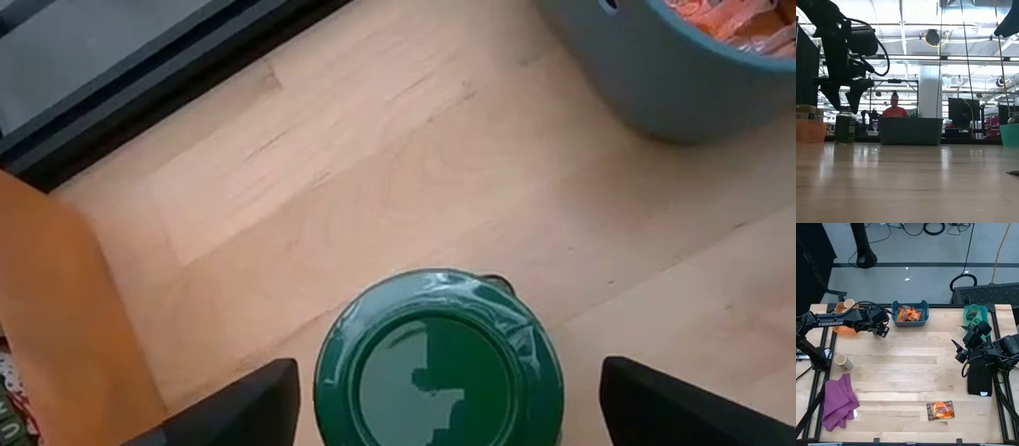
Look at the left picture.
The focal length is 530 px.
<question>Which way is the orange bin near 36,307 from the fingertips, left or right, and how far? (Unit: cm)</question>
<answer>Left by 13.0 cm</answer>
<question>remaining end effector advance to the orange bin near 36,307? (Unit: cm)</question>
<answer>6.4 cm</answer>
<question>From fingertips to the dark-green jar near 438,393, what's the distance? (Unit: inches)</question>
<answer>0.7 in</answer>
